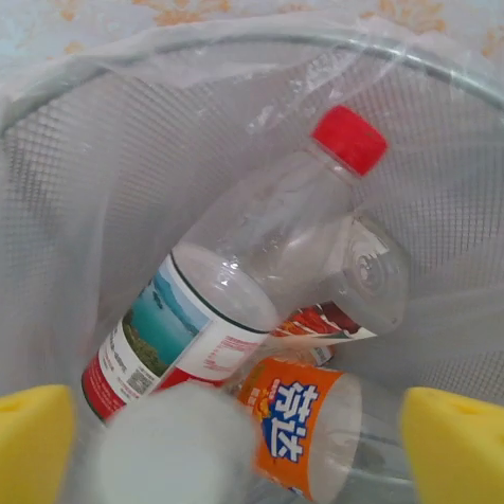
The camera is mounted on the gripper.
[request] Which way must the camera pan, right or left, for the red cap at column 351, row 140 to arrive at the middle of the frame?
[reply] right
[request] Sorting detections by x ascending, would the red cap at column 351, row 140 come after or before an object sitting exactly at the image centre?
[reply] after
